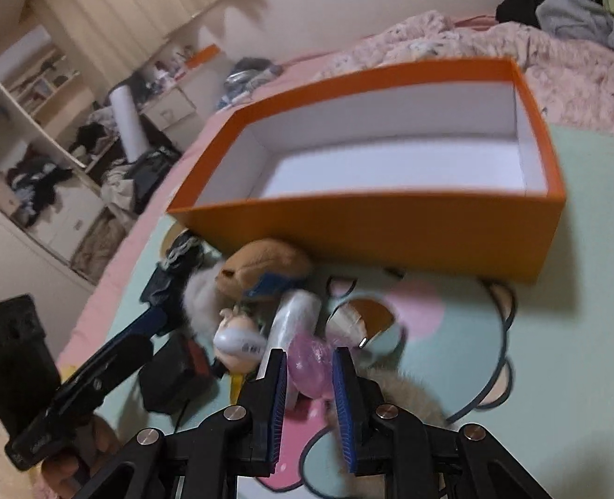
Operator: What's the depth to pixel column 246, row 137, in m?
Robot: 0.260
Operator: Pixel column 465, row 429 vs pixel column 97, row 319: is the first one nearer the camera?
Robot: yes
Operator: Please compute the straight-line distance between pixel column 298, row 311 and pixel column 246, row 137. (in m)
Robot: 0.186
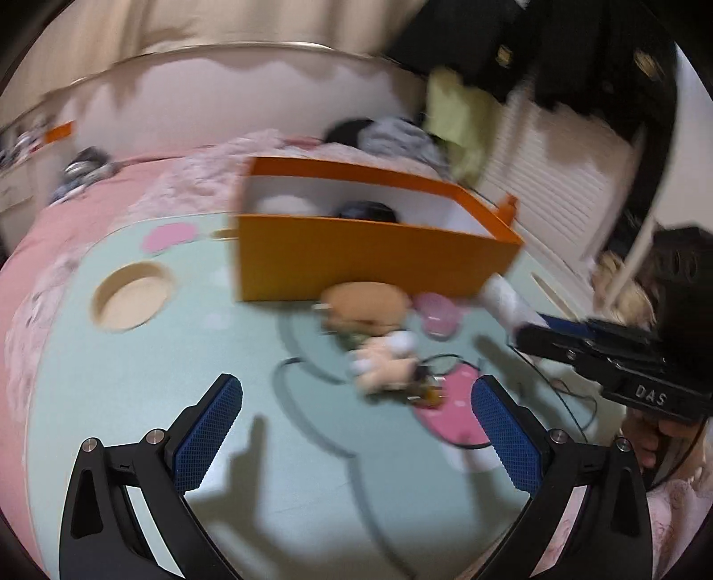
Operator: What's the depth to pixel column 164, row 377, in m?
Robot: 0.130
Operator: Pixel column 208, row 176 vs pixel column 284, row 163: is the first one nearer the camera?
Robot: no
Operator: Please compute the straight-line distance between pixel column 282, row 456 and pixel column 208, row 176. (in m)
Robot: 0.879
